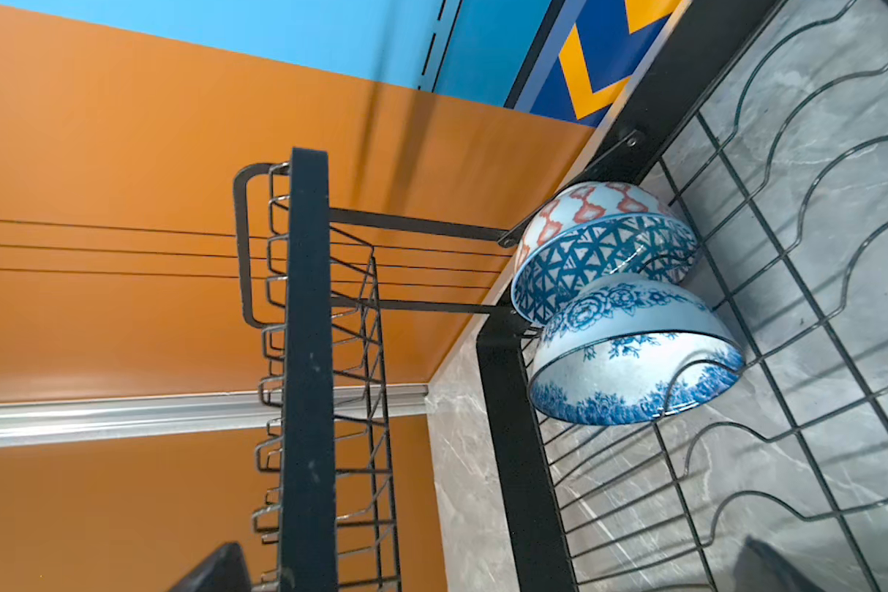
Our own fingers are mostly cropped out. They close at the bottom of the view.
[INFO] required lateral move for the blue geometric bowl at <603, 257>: Right
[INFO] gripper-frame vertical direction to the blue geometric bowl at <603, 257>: Down
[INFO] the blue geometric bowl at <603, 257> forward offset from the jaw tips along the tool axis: 18.6 centimetres
